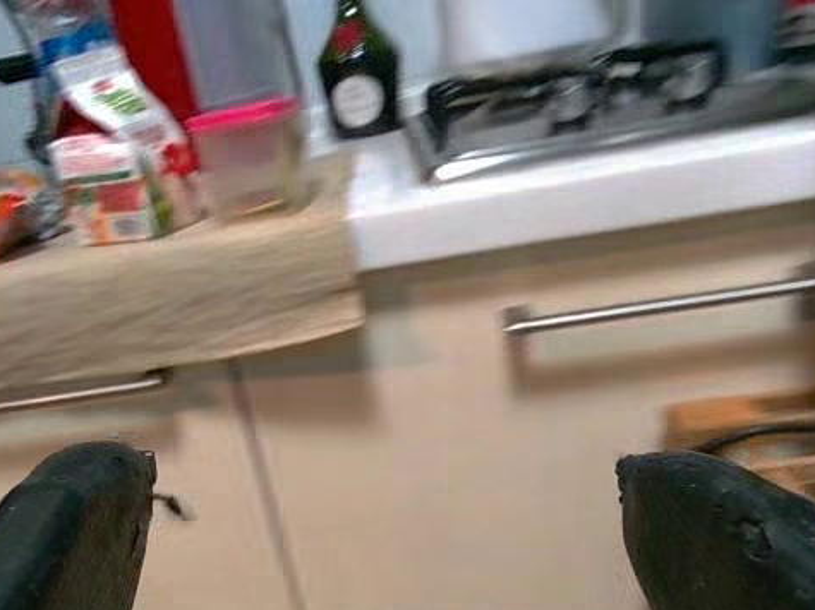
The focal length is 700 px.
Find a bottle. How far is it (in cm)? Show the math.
Pixel: (359, 64)
Edges: (319, 69), (398, 69)
Apparent size = 398 - 319 = 79 px
Actual size: about 8.8 cm
Distance from the camera = focal length * actual size / apparent size = 700 * 8.8 / 79 = 78.0 cm
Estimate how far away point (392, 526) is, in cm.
52.3
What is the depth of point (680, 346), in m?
0.436
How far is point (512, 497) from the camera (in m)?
0.501
